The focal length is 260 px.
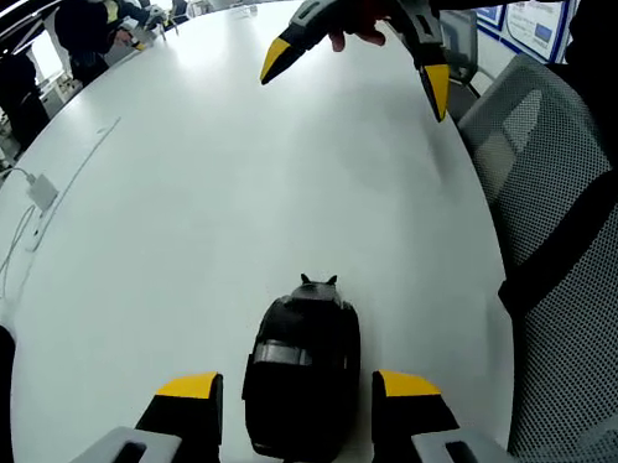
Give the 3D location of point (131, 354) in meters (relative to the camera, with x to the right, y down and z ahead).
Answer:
(-0.144, 0.096, 0.159)

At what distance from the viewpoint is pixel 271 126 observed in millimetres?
302

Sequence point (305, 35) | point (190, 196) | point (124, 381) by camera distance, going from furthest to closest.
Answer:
point (190, 196), point (305, 35), point (124, 381)

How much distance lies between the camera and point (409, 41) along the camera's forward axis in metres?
0.171

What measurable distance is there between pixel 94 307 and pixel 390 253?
0.277 metres

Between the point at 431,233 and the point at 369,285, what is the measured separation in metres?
0.077

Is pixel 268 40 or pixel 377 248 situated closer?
pixel 377 248

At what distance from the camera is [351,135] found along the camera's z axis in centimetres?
28.7

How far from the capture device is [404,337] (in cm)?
16.6

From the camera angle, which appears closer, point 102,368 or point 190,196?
point 102,368

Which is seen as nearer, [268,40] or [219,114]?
[219,114]

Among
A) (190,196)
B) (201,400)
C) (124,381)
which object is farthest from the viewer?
(190,196)

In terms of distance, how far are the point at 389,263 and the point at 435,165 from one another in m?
0.138

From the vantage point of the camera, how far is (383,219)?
0.726 feet

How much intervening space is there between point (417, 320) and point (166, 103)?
0.495 meters

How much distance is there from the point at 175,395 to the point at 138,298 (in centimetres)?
14.8

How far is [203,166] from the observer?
10.63 inches

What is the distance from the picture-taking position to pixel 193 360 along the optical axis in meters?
0.159

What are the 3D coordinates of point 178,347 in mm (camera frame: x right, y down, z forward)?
(-98, 85, 165)

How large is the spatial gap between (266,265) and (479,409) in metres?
0.204

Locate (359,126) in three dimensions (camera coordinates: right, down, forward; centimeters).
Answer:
(6.1, -12.7, 29.6)

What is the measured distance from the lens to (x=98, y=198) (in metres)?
0.261

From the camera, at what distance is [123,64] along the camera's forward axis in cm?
70.7
